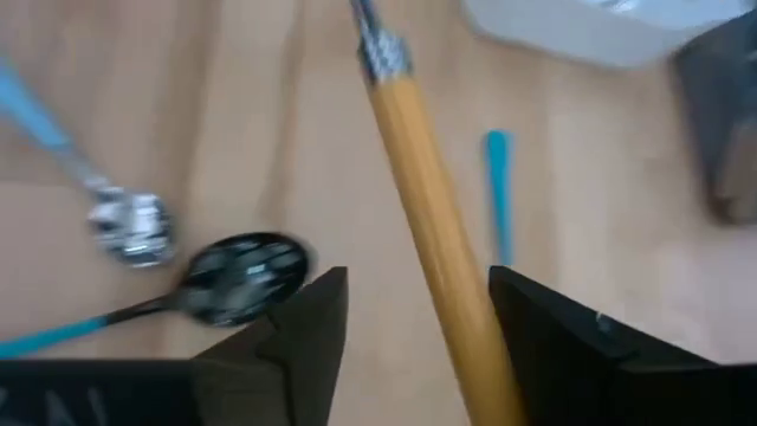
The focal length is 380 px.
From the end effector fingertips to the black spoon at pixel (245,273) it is 9.5 cm.
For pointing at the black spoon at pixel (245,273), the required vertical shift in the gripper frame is down.
